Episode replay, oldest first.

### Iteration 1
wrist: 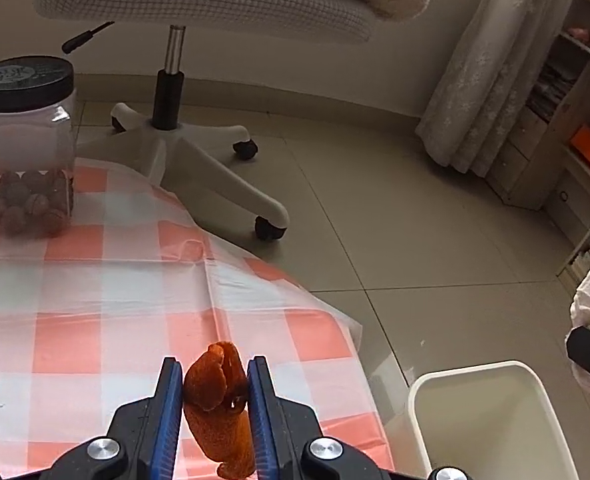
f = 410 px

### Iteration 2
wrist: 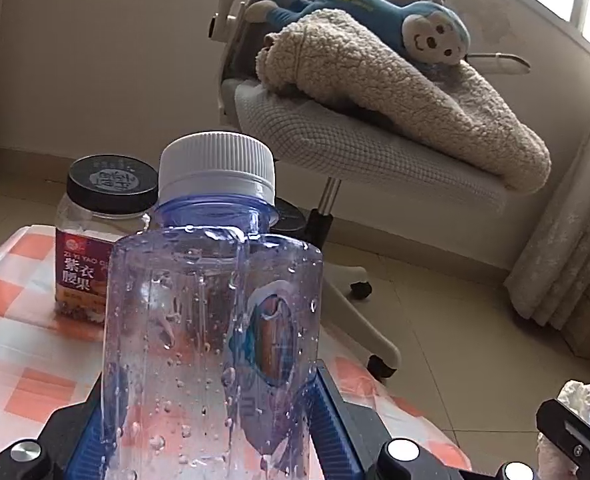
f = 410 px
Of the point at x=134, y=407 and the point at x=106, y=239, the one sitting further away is the point at x=106, y=239.
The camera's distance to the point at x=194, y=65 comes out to 1120 mm.
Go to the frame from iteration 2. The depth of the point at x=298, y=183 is 1353 mm.
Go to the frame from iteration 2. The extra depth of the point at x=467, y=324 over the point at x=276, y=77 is 755 mm.
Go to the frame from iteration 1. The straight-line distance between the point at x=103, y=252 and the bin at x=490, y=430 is 517 mm.
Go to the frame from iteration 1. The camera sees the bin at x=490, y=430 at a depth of 461 mm.
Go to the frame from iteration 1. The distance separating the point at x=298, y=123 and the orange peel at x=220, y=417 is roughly 1320 mm.
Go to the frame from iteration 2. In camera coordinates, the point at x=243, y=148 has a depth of 114 mm.
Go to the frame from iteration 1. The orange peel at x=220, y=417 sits 106 mm from the camera.
